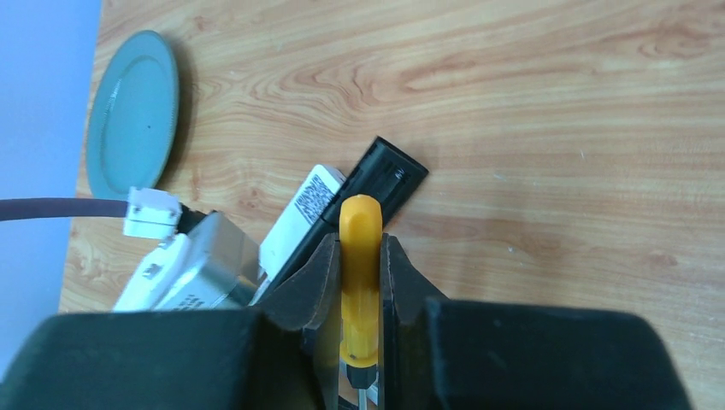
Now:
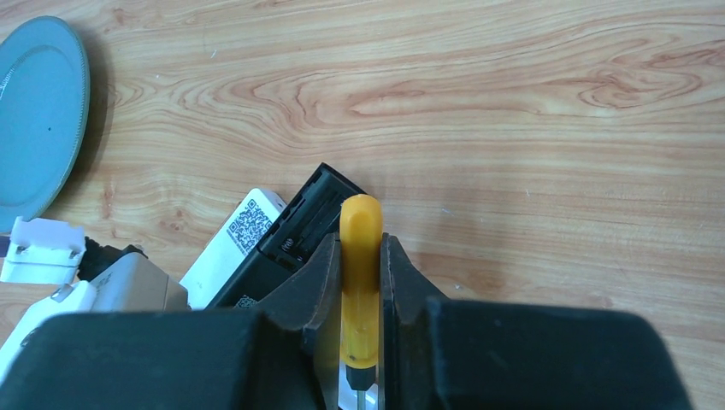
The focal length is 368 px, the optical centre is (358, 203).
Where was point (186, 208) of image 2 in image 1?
[260, 188]
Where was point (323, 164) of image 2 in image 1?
[379, 137]
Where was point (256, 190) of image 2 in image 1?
[319, 166]
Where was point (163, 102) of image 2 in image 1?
[238, 94]
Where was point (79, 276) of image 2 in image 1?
[178, 232]
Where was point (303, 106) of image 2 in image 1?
[360, 87]
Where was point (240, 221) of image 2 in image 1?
[306, 195]
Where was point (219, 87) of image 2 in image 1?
[284, 77]
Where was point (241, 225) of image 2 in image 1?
[307, 199]
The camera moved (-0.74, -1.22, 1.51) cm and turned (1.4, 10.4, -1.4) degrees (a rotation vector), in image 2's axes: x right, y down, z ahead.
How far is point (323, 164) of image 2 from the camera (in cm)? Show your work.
Same point in image 1: (379, 137)
Lens distortion: small
Without the rotation = (379, 137) rotated by (-1.4, -10.4, 1.4) degrees = (314, 146)
Shift in y = 146 - 164 = -18 px
Pixels from centre = 146 - 203 = -57 px
Depth = (focal length * move down - pixels from centre * move ahead) / shift = (368 * (-1.22) - (-57) * 1.51) / (-18) = (-448.96 - (-86.07)) / (-18) = -362.89 / (-18) = 20.2 cm
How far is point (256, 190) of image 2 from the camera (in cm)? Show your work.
Same point in image 1: (319, 166)
Lens distortion: small
Without the rotation = (319, 166) rotated by (-1.4, -10.4, 1.4) degrees = (250, 172)
Shift in y = 172 - 190 = -18 px
Pixels from centre = 172 - 203 = -31 px
Depth = (focal length * move down - pixels from centre * move ahead) / shift = (368 * (-1.22) - (-31) * 1.51) / (-18) = (-448.96 - (-46.81)) / (-18) = -402.15 / (-18) = 22.3 cm
